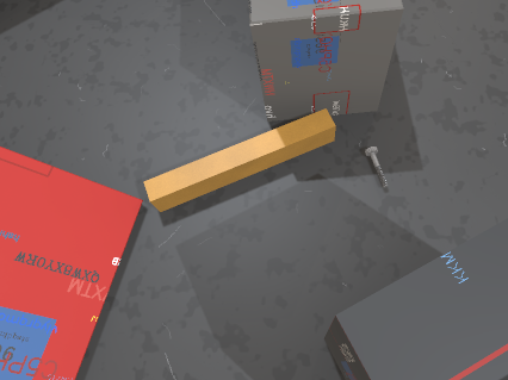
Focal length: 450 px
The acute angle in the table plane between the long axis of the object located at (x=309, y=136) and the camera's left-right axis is 22 deg.
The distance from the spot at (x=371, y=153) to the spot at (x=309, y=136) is 38 mm.
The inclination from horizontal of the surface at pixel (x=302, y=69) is 90 deg.
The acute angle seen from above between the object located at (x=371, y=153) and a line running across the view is 76 deg.
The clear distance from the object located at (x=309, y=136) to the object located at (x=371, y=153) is 19 mm.
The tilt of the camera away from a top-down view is 22 deg.
